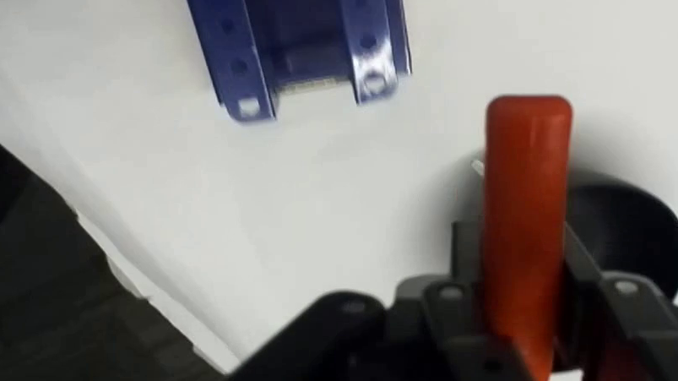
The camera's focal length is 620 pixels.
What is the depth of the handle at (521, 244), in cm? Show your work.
Actual size ~ 1.8 cm
Edge pixels: (480, 242), (563, 247)
Size in pixels = sqrt((563 - 480)**2 + (247 - 242)**2) = 83 px
Depth = focal length * actual size / size in pixels = 620 * 1.8 / 83 = 13.4 cm
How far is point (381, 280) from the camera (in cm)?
44.9
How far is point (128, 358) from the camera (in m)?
1.547
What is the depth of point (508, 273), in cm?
13.7
